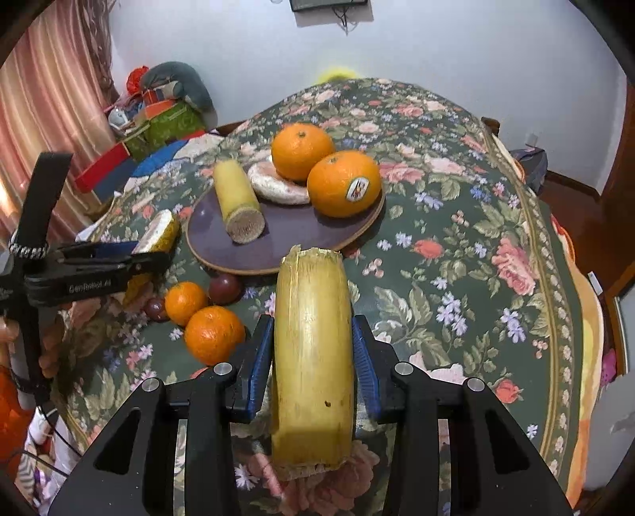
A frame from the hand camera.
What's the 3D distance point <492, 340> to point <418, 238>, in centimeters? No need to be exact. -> 10
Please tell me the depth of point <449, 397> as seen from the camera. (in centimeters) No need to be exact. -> 6
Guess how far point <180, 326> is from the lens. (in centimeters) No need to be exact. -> 16
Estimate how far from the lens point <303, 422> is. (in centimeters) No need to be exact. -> 8
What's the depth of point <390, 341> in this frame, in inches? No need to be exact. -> 5
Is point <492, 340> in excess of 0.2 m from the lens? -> no
